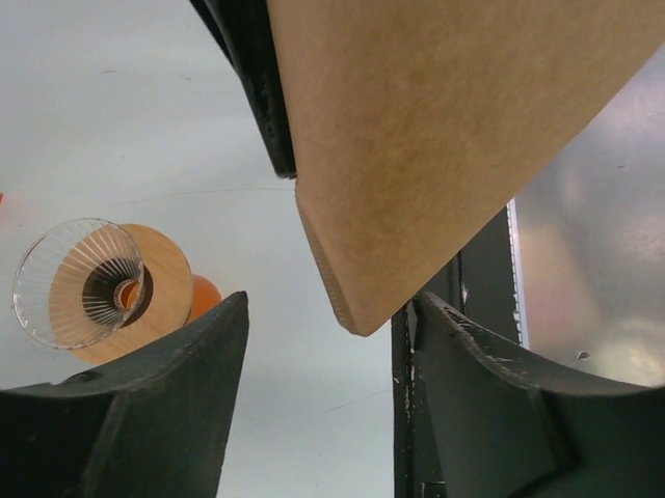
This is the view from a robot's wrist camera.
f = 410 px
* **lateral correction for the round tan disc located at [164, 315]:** left
